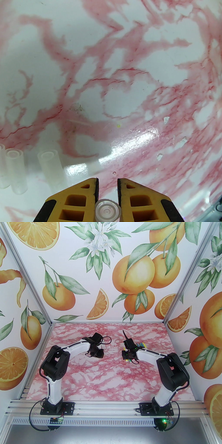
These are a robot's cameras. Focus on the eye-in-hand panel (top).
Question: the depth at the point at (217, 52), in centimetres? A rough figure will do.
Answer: About 12 centimetres from the camera.

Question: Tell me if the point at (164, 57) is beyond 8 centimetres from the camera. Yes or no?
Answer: Yes

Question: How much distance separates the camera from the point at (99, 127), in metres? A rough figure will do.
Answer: Maybe 0.10 metres.

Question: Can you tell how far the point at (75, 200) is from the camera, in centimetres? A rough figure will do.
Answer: It's 7 centimetres away.

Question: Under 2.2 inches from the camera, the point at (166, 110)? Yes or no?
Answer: No

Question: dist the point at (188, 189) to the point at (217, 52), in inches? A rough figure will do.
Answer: Approximately 7 inches.

